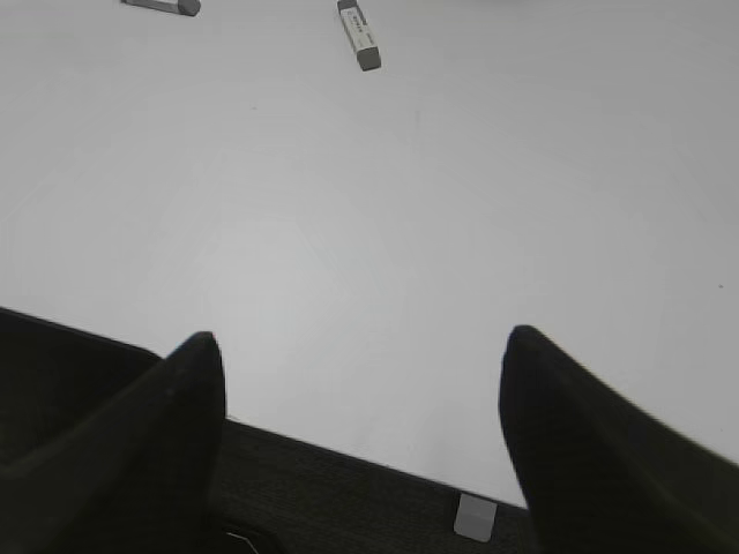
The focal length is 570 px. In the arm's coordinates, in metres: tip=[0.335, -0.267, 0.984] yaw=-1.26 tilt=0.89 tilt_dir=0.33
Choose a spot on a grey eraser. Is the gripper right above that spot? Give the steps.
Grey eraser: at (360, 35)
Where the gripper would land: (370, 518)
Error right in the picture ≈ -0.002 m
Error up in the picture ≈ 0.306 m
Picture right, in the arm's axes = (cos(yaw), sin(yaw)) = (cos(-1.26), sin(-1.26)) = (0.306, -0.952)
Picture up, in the arm's axes = (-sin(yaw), cos(yaw)) = (0.952, 0.306)
Move = error right × picture right + error up × picture up = -0.002 × (0.306, -0.952) + 0.306 × (0.952, 0.306) = (0.291, 0.096) m
Goal = tip + move = (0.335, -0.267) + (0.291, 0.096) = (0.626, -0.171) m
Length of the move = √(0.291² + 0.096²) = 0.306 m
Lined up (within 0.02 m)? 0.306 ≥ 0.02, so no
